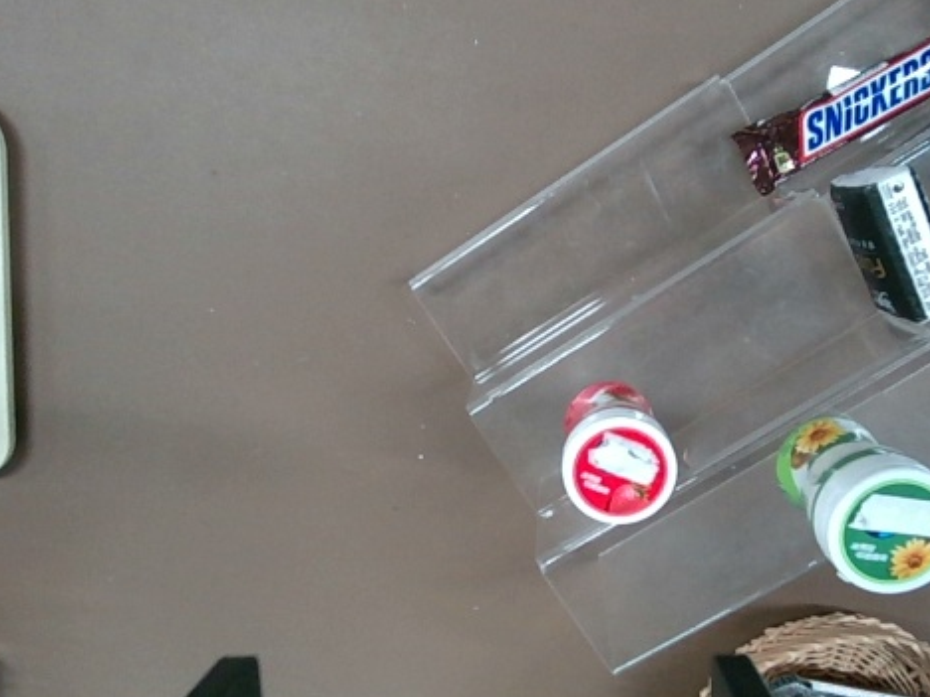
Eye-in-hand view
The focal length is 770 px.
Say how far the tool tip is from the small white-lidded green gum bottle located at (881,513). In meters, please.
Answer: Measured from the fingertips, the small white-lidded green gum bottle located at (881,513) is 0.203 m away.
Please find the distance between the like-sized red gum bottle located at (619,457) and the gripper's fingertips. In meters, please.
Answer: The separation between the fingertips and the like-sized red gum bottle located at (619,457) measures 0.211 m.
